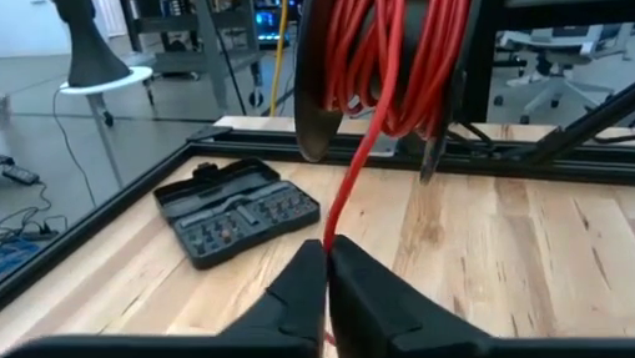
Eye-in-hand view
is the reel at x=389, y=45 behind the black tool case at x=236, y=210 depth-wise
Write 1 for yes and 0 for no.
0
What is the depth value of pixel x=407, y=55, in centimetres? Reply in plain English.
Pixel x=407, y=55 is at a depth of 9.7 cm.
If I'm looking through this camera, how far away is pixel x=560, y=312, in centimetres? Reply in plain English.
In this image, the depth of pixel x=560, y=312 is roughly 33.8 cm.
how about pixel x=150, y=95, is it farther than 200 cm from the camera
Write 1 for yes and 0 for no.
1
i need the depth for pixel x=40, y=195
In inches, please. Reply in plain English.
The z-distance from the camera to pixel x=40, y=195 is 88.7 in.
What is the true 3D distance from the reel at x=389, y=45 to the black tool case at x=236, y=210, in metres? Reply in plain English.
distance from the reel at x=389, y=45 to the black tool case at x=236, y=210 is roughly 0.407 m
